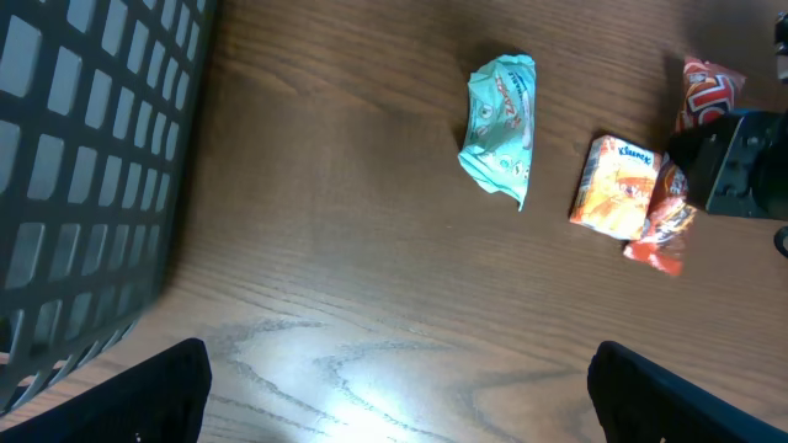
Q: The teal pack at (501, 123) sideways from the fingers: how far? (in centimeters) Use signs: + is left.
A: -8.0
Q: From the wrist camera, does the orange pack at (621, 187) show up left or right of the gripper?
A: right
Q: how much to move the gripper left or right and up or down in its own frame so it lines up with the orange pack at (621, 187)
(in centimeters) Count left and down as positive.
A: -17.9, 4.3
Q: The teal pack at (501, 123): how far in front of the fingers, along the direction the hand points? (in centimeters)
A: 23.7
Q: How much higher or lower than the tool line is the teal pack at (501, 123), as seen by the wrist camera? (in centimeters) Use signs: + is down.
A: -0.5
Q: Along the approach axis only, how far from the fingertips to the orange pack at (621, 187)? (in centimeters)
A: 22.7
